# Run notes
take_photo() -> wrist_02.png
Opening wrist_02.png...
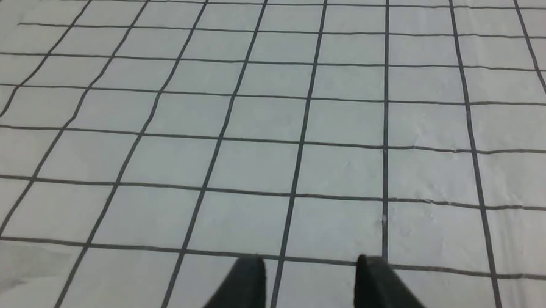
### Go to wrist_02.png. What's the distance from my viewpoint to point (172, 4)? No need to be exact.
44 cm

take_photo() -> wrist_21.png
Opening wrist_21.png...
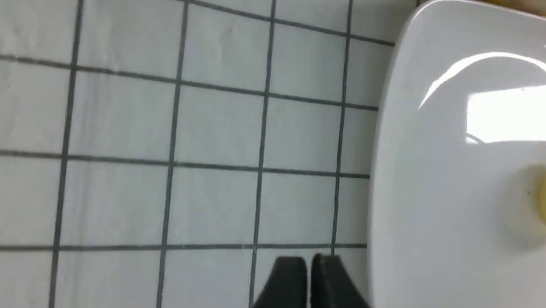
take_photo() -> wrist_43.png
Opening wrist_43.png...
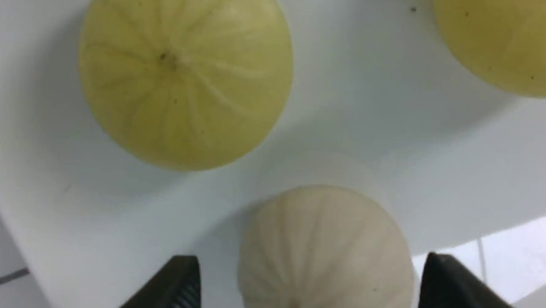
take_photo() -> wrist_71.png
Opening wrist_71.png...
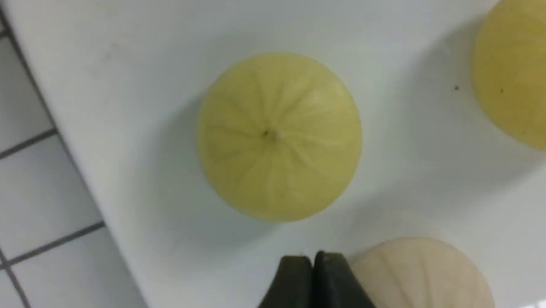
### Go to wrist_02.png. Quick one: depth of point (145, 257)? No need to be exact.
27 cm

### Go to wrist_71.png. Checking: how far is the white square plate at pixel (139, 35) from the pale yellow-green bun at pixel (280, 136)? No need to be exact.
7 cm

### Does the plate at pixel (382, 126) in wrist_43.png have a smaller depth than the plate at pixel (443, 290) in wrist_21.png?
yes

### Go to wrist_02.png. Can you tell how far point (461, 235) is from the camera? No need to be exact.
26 cm

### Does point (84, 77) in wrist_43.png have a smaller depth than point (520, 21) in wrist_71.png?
yes

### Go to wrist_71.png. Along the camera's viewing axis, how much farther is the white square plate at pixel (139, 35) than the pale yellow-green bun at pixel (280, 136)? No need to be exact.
4 cm

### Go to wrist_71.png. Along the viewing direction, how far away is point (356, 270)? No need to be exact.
20 cm

